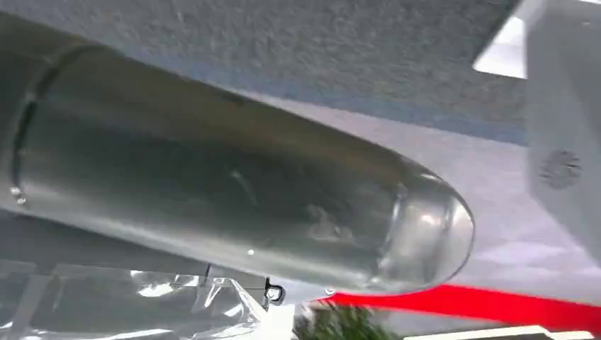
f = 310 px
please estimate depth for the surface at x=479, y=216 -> 206 centimeters.
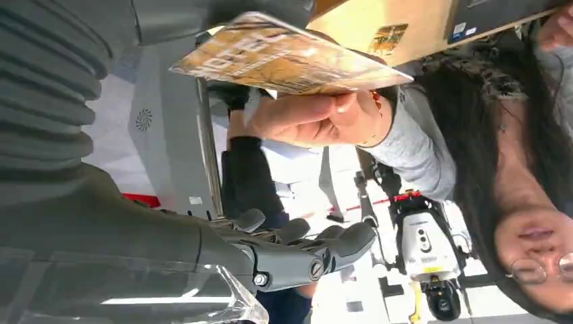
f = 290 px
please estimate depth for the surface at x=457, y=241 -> 173 centimeters.
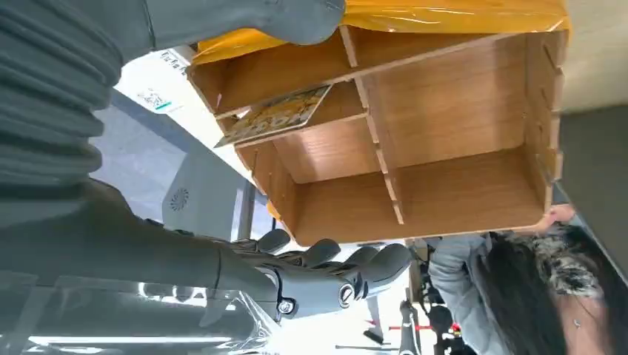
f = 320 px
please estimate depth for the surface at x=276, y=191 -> 28 centimeters.
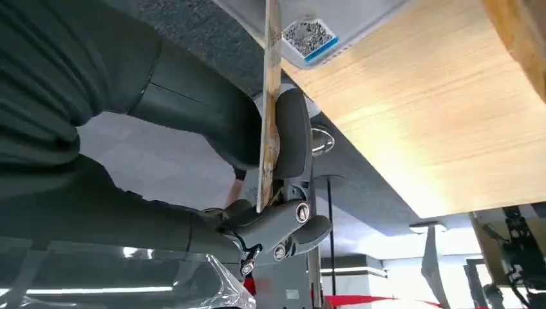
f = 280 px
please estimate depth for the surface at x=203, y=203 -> 281 centimeters.
